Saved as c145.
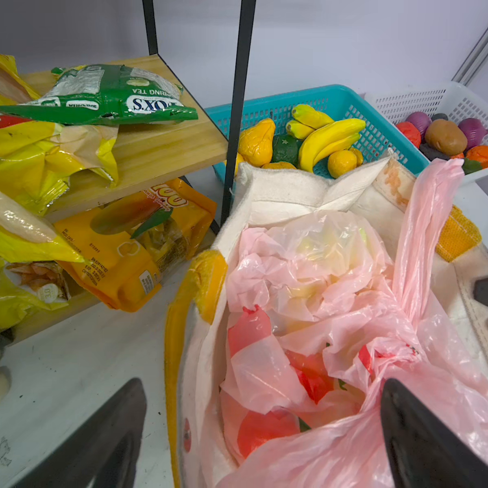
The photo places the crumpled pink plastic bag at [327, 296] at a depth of 205 millimeters.
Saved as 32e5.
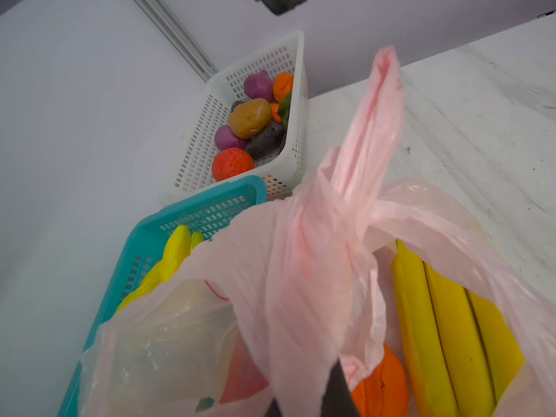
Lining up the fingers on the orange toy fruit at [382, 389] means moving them 49 millimeters to the right and 100 millimeters down.
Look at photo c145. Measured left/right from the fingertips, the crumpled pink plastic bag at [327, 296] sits 47 millimeters to the right.
